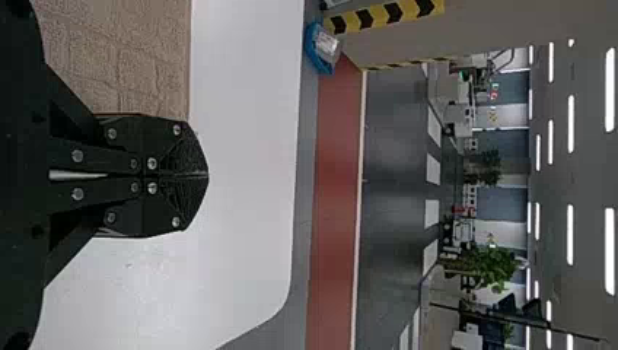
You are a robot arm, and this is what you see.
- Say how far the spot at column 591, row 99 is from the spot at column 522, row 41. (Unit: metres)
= 5.13
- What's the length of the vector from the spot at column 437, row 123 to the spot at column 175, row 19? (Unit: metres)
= 7.85
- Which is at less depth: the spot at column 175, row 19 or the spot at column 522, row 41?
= spot at column 175, row 19
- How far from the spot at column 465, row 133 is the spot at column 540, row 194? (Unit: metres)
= 4.52
